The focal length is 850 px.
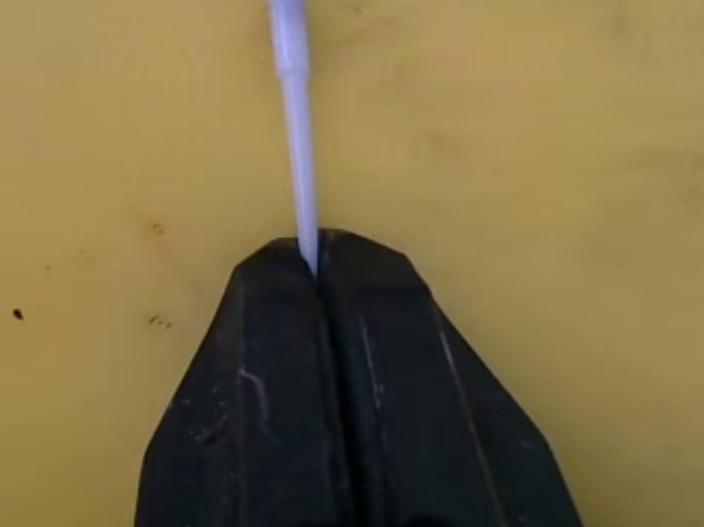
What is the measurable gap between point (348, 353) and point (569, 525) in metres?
0.02

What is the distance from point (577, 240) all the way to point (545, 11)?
3.6 centimetres

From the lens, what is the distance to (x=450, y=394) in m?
0.07

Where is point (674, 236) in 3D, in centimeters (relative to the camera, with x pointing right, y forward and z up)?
(3.9, 10.8, 0.4)

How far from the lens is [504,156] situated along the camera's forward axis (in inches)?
4.32

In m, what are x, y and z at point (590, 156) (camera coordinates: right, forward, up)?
(0.030, 0.111, 0.014)

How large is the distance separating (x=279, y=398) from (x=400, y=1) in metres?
0.07

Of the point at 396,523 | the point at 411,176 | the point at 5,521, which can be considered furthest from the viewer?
the point at 411,176

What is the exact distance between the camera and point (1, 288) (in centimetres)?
9.6

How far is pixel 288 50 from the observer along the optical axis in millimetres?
109

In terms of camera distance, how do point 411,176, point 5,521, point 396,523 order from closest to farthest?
point 396,523, point 5,521, point 411,176

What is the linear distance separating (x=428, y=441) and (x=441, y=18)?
6.9cm

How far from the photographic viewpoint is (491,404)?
0.07 metres

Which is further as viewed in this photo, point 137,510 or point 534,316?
point 534,316

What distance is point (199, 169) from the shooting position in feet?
0.34

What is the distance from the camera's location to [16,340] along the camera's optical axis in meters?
0.09

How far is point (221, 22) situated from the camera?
113mm

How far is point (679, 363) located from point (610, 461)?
0.01 meters

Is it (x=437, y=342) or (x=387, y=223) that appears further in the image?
(x=387, y=223)

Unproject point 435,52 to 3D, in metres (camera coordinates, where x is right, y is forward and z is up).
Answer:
(0.011, 0.115, 0.029)

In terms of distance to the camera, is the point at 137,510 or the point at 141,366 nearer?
the point at 137,510

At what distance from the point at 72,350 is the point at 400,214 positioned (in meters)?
0.04

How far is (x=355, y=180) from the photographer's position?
4.14 inches
